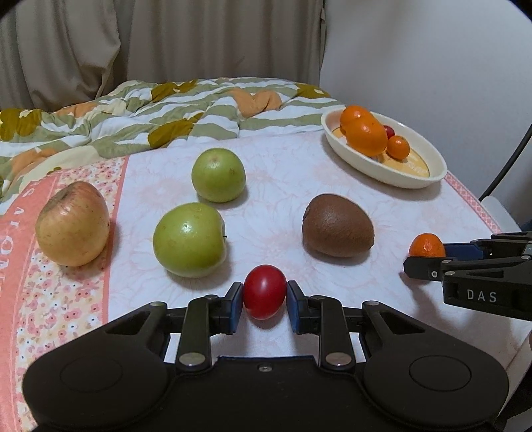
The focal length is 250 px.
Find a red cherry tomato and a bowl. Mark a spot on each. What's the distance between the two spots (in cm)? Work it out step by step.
Red cherry tomato: at (265, 284), depth ≈ 14.1 cm
Bowl: at (425, 167), depth ≈ 31.8 cm
Difference in the image plane ≈ 28.0 cm
Depth difference = 31.8 − 14.1 = 17.7 cm
Total distance = √(difference in the image plane² + depth difference²) = √(28.0² + 17.7²) = 33.1 cm
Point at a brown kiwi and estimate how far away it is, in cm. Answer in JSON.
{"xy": [336, 228], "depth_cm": 18.3}
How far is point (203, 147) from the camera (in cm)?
30.1
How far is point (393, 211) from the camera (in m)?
0.252
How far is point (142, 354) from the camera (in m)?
0.059
